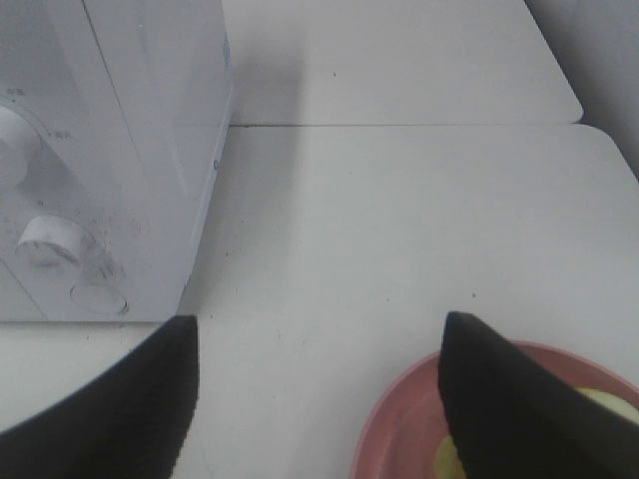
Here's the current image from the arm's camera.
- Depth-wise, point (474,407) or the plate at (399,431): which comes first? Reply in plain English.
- Point (474,407).
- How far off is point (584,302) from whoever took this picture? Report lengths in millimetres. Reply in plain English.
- The camera is 388 mm from point (584,302).
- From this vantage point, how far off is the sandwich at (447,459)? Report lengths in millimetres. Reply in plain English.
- It's roughly 296 mm from the lens.
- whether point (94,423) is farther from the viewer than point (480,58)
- no
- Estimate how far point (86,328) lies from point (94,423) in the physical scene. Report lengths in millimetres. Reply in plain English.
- Roughly 343 mm.
